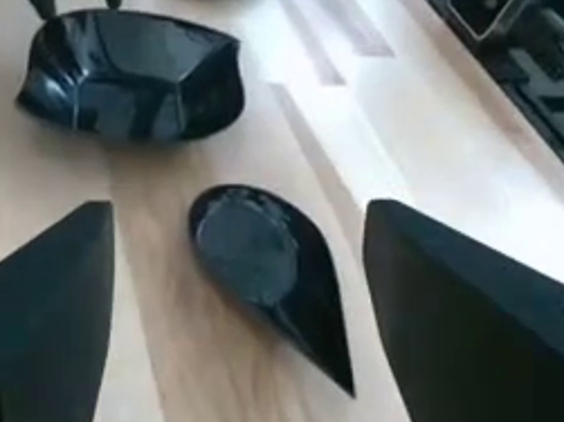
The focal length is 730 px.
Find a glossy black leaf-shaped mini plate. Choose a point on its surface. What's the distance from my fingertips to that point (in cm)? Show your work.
Where the fingertips would meet: pixel (245, 239), depth ≈ 11.0 cm
Glossy black leaf-shaped mini plate: pixel (135, 79), depth ≈ 28.6 cm
Forward = object depth - fingertip depth = 28.6 - 11.0 = 17.6 cm
Right of the fingertips ≈ -2.7 cm
Down from the fingertips ≈ -3.2 cm
Total distance = √(forward² + right² + down²) = √(17.6² + (-2.7)² + (-3.2)²) = 18.1 cm
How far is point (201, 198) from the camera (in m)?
0.280
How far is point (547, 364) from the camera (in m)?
0.063
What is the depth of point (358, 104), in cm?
36.0
